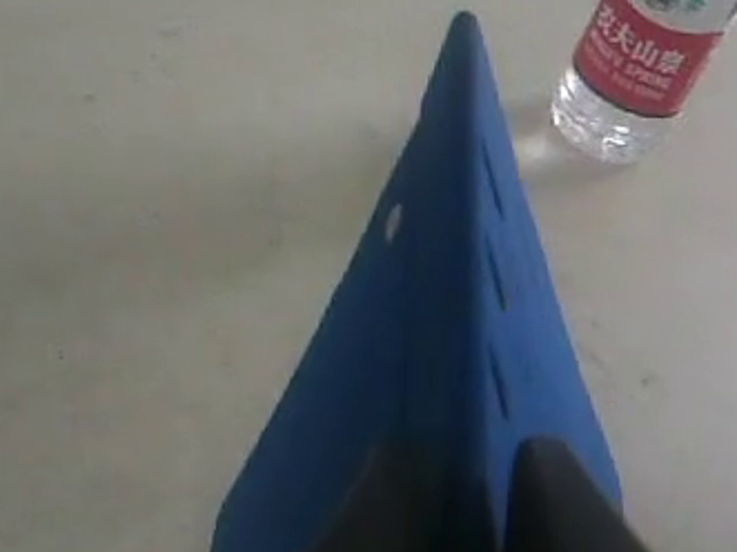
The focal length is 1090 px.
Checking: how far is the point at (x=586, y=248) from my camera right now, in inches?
approx. 20.2 in
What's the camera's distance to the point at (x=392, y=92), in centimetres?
approx. 57.1 cm
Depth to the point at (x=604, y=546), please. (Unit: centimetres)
approx. 9.1 cm
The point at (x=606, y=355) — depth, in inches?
approx. 18.4 in
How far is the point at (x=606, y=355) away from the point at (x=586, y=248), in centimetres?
approx. 6.6 cm
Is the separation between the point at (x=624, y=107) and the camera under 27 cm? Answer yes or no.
no
